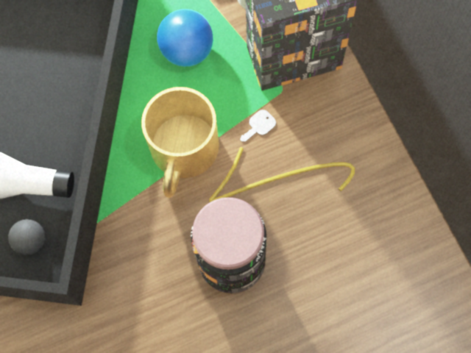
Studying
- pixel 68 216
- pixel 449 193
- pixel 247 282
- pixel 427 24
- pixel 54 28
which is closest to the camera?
pixel 247 282

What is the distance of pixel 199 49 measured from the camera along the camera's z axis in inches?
36.85

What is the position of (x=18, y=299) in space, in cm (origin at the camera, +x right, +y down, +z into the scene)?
(-24.3, 13.8, 90.0)

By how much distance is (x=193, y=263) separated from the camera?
90.8 cm

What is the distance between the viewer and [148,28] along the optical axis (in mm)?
1001

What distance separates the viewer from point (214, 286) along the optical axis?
2.876ft

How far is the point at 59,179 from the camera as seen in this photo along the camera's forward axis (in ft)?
2.924

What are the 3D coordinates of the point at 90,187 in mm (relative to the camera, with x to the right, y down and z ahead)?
(-158, 12, 872)

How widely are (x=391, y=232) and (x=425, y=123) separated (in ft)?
1.574

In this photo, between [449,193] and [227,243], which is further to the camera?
[449,193]

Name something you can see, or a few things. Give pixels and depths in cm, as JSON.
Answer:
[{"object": "key", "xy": [260, 124], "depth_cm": 95.5}]

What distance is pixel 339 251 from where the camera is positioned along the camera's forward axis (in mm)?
908

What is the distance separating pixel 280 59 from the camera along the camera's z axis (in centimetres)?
90.4

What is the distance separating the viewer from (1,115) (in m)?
0.966

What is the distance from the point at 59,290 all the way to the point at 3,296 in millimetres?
109

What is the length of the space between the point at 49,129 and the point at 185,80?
0.173 metres

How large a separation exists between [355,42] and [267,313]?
77.3 centimetres
